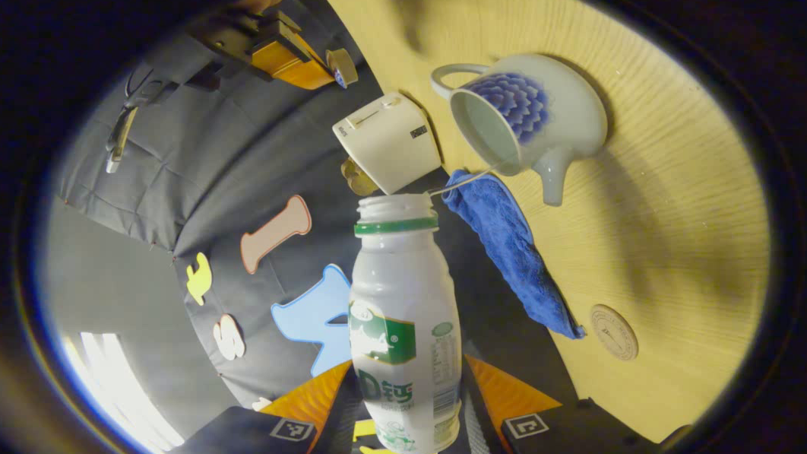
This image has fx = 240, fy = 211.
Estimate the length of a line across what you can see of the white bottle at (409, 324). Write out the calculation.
Actual size ≈ 5.0 cm
Edges: (349, 330), (458, 320)
Size in pixels = √((458 − 349)² + (330 − 320)²) = 109 px
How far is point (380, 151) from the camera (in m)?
0.435
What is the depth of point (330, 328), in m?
0.623
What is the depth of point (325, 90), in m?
0.618
